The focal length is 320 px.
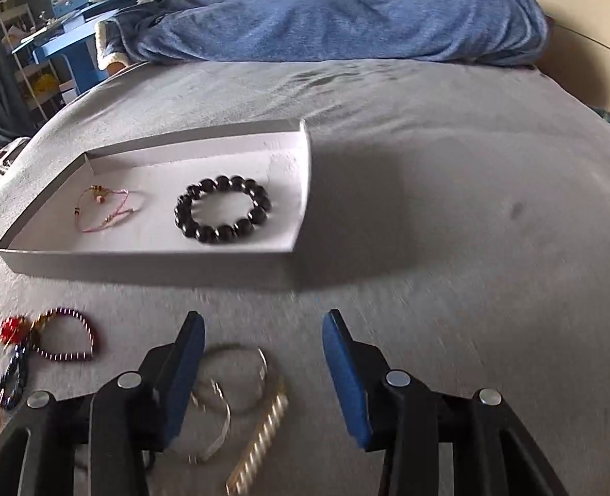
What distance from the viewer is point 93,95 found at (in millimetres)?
589

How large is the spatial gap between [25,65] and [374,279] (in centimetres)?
233.0

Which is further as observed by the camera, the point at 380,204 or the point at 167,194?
the point at 167,194

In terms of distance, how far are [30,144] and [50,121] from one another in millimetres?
91

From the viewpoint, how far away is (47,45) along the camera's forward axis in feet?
3.124

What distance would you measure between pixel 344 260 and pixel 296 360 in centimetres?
7.9

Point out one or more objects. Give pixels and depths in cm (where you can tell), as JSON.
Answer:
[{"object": "black bead bracelet", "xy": [222, 209]}, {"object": "white tray", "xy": [141, 259], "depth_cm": 18.3}, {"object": "blue blanket", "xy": [342, 8], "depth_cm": 67.0}, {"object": "pink string bracelet", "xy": [108, 209]}]

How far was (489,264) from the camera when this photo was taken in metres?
0.202

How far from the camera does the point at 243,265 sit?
182 mm

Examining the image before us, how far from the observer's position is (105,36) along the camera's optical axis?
68.5 centimetres

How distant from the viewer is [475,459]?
0.054 m

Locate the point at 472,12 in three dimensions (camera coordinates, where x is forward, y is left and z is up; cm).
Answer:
(54.9, -45.0, 57.5)

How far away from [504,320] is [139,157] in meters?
0.396

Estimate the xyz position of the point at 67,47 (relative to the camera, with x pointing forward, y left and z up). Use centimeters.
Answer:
(103.3, 116.8, 104.0)

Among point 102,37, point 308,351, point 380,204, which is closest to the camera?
point 308,351

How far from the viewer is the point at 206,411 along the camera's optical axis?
14.7 centimetres

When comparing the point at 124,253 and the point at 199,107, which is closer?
the point at 124,253

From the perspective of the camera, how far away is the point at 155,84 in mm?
660
